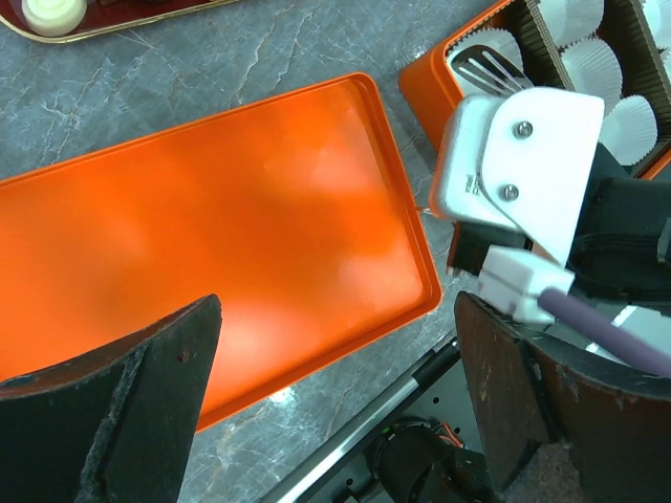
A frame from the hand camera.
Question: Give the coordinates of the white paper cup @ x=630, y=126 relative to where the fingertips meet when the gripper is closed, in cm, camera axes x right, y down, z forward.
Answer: 27.2, -13.7, 23.1

